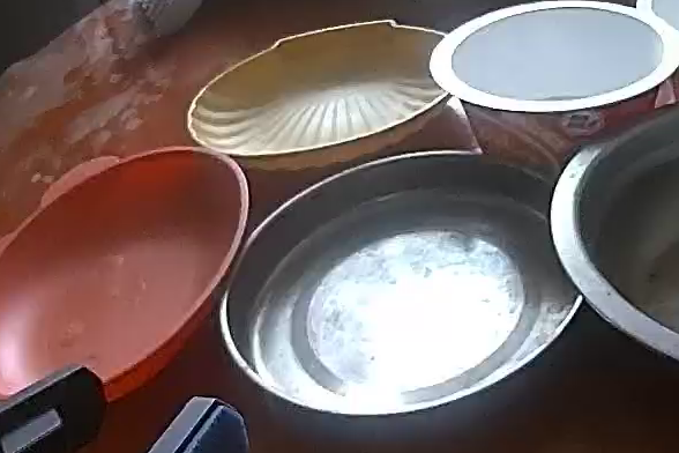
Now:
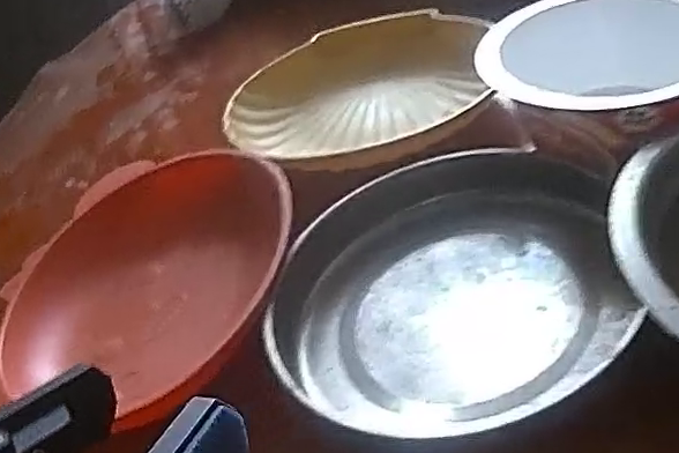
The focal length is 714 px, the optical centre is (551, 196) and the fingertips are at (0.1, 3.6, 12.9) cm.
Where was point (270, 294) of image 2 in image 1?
[225, 283]
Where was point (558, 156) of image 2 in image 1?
[505, 158]
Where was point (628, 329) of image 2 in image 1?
[565, 319]
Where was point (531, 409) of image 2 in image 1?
[471, 393]
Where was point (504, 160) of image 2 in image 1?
[453, 160]
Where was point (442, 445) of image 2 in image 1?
[386, 425]
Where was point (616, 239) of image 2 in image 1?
[556, 235]
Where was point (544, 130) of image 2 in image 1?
[492, 132]
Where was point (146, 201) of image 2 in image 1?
[109, 195]
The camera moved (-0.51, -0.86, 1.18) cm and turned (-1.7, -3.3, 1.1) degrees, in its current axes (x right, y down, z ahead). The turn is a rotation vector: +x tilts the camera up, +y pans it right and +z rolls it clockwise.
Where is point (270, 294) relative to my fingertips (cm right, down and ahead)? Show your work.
Same point in image 1: (225, 283)
Lens distortion: noticeable, but triangulation still works here
Without the rotation = (225, 283) rotated by (1.7, 3.3, -1.1) degrees = (276, 265)
Disparity in y = 265 - 294 = -29 px
Pixels from centre = 265 - 196 = 69 px
Depth = (focal length * move down - pixels from centre * move ahead) / disparity = (714 * (-0.86) - 69 * 1.18) / (-29) = (-614.04 - 81.42) / (-29) = -695.46 / (-29) = 24.0 cm
Right of the camera: about -10.1 cm
Down from the camera: about 3.5 cm
From the fingertips = (right, down, depth) - fingertips = (-10.1, 3.5, 24.0) - (0.1, 3.6, 12.9) = (-10.2, -0.1, 11.1) cm
Between the fingers? no
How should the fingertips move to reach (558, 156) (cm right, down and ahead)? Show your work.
Same point in image 1: (505, 158)
Lens distortion: small
Without the rotation = (505, 158) rotated by (1.7, 3.3, -1.1) degrees = (545, 137)
Disparity in y = 137 - 156 = -19 px
Pixels from centre = 137 - 196 = -59 px
Depth = (focal length * move down - pixels from centre * move ahead) / disparity = (714 * (-0.86) - (-59) * 1.18) / (-19) = (-614.04 - (-69.62)) / (-19) = -544.42 / (-19) = 28.7 cm
Right of the camera = (x - centre x) * depth / focal length = (558 - 551) * 28.7 / 714 = 0.3 cm
Down from the camera = (y - centre y) * depth / focal length = (156 - 196) * 28.7 / 714 = -1.6 cm
From the fingertips = (right, down, depth) - fingertips = (0.3, -1.6, 28.7) - (0.1, 3.6, 12.9) = (0.2, -5.2, 15.8) cm
Between the fingers? no
